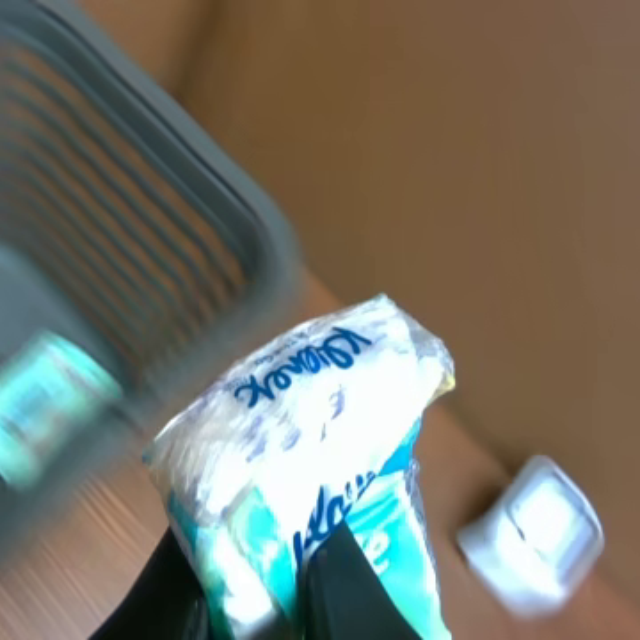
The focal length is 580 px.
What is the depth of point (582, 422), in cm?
63.6
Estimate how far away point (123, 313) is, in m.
0.499
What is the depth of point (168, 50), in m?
0.708
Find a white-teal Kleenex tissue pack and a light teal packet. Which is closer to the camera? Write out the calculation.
White-teal Kleenex tissue pack: pixel (281, 459), depth: about 7.2 cm
Light teal packet: pixel (56, 388), depth: about 49.1 cm
Comparison: 7.2 < 49.1
Closer to the camera: white-teal Kleenex tissue pack
